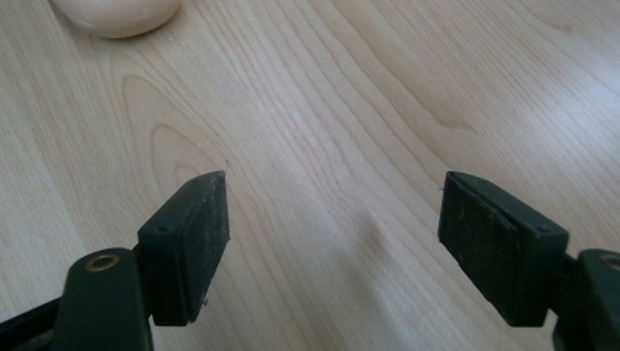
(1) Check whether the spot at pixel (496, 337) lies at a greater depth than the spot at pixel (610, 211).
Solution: no
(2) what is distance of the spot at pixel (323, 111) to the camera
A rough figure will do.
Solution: 15 cm
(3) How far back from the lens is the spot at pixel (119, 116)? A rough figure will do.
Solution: 14 cm
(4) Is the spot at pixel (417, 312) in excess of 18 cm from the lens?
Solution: no
